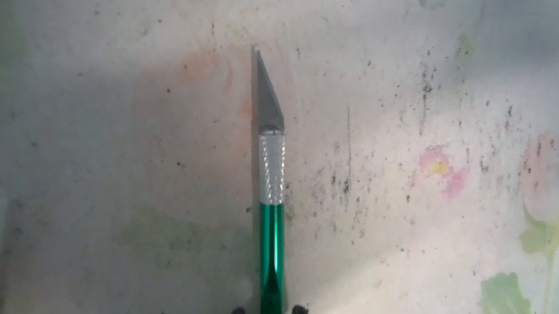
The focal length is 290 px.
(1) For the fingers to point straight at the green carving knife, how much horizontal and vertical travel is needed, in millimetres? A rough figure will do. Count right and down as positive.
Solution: [0, -55]
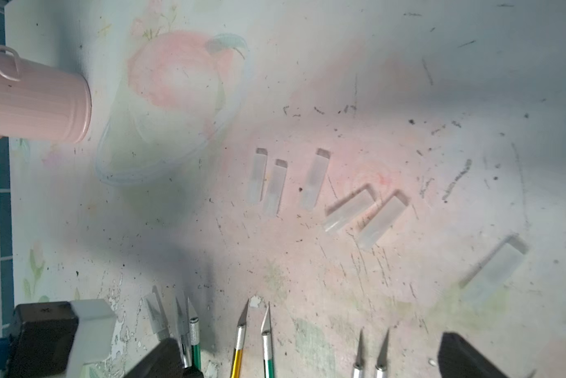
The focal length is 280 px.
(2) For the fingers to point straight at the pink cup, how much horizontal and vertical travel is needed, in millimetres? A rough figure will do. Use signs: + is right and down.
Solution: [-320, -34]
